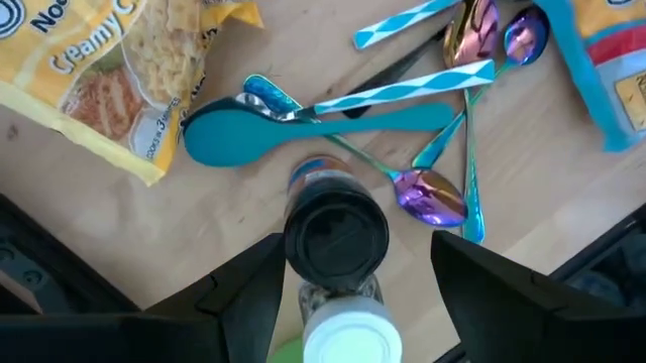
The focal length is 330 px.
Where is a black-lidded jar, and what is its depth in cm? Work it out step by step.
Location: (335, 225)
Edge pixels: (287, 219), (387, 228)
Span in the image = √((387 − 287)² + (228 − 219)²) = 100 px
True span ≈ 4.2 cm
Distance from the camera = focal length × true span ÷ span in the image = 330 × 4.2 ÷ 100 = 13.9 cm
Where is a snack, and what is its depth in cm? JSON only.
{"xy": [102, 71], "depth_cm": 16.3}
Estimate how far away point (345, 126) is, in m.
0.22
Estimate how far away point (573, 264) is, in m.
0.27
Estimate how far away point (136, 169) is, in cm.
17.9
